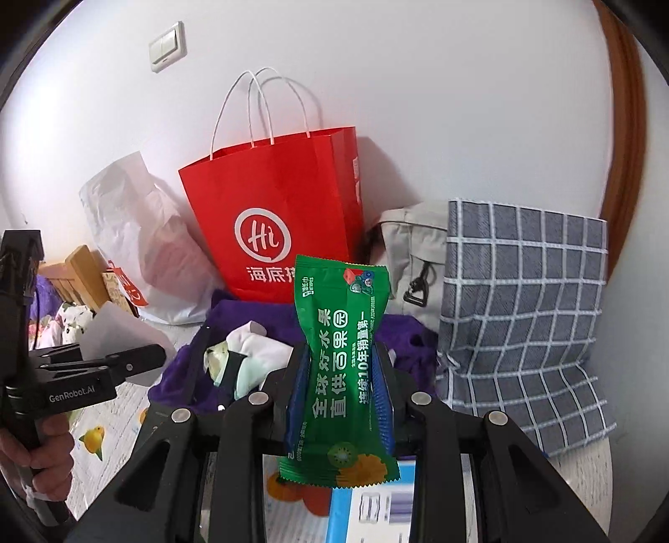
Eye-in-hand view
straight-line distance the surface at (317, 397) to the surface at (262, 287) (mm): 318
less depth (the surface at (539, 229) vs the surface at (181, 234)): surface at (539, 229)
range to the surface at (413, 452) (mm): 64
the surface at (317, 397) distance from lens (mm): 102
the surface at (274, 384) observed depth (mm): 86
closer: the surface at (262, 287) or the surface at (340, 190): surface at (340, 190)
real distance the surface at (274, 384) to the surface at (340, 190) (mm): 245
